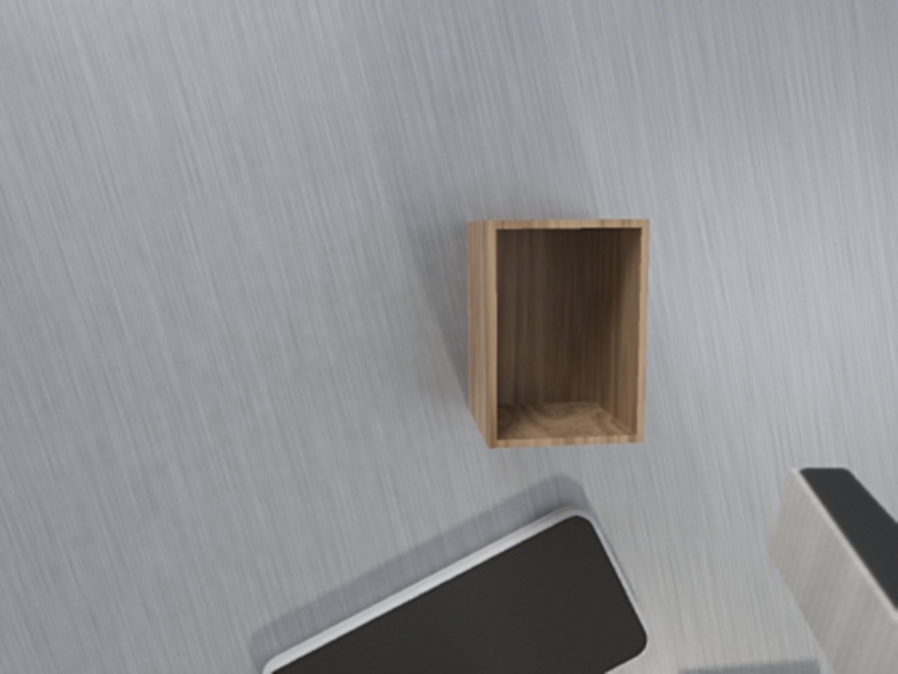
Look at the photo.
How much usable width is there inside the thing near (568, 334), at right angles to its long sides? 0.05 m
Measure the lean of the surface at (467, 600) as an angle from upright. 90°
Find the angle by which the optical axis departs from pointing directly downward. 10°
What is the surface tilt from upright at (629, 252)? 0°
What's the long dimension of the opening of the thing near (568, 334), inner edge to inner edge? 0.07 m
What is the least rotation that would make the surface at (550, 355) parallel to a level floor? 0°
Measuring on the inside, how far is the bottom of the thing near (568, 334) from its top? 0.05 m
